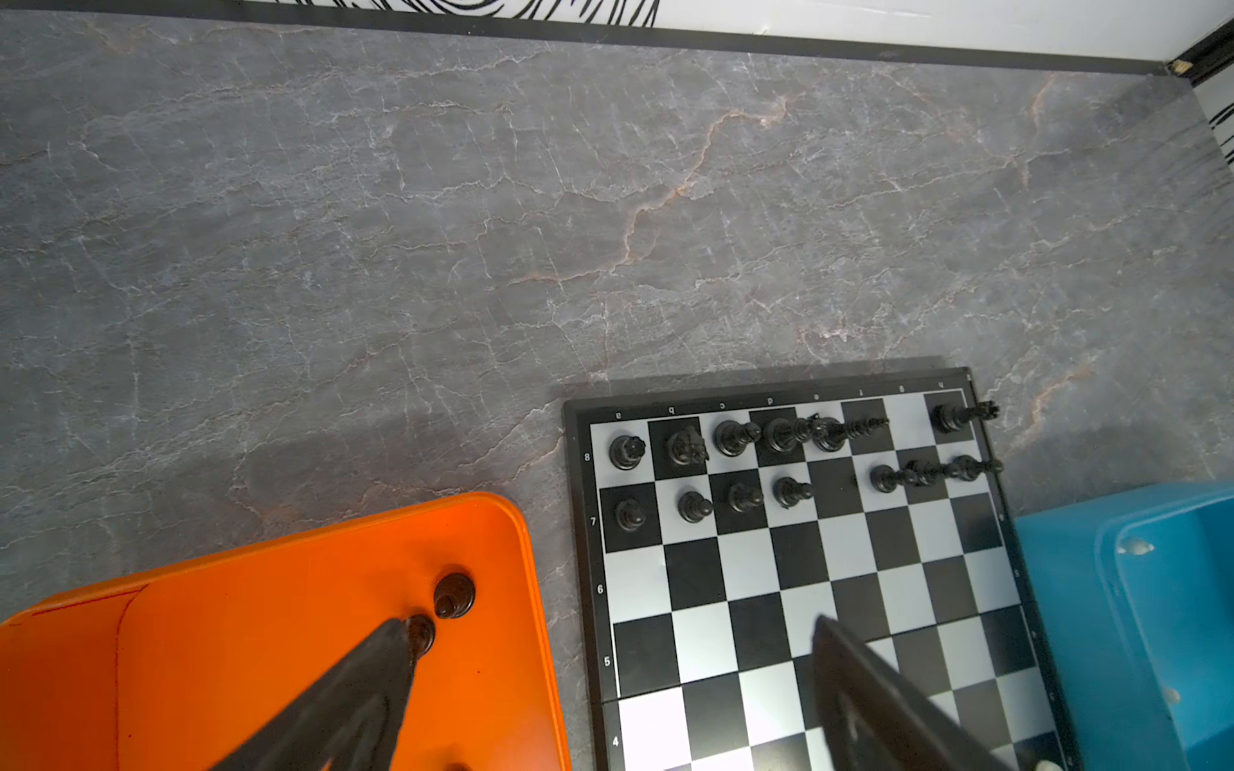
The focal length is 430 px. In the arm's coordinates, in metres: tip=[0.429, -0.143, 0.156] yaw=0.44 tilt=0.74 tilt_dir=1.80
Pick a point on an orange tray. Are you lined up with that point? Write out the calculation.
Orange tray: pixel (267, 641)
Going straight down, the gripper lands at: (558, 565)
Offset right in the picture ≈ -0.135 m
Offset up in the picture ≈ -0.028 m
Picture right, in the arm's axes = (cos(yaw), sin(yaw)) = (cos(0.44), sin(0.44)) = (0.905, 0.426)
Picture up, in the arm's axes = (-sin(yaw), cos(yaw)) = (-0.426, 0.905)
Move = offset right × picture right + offset up × picture up = -0.135 × (0.905, 0.426) + (-0.028) × (-0.426, 0.905) = (-0.110, -0.083) m
Goal = tip + move = (0.429, -0.143) + (-0.110, -0.083) = (0.319, -0.226) m
Distance to move = √((-0.110)² + (-0.083)²) = 0.138 m
Lined up (within 0.02 m)? 0.138 ≥ 0.02, so no
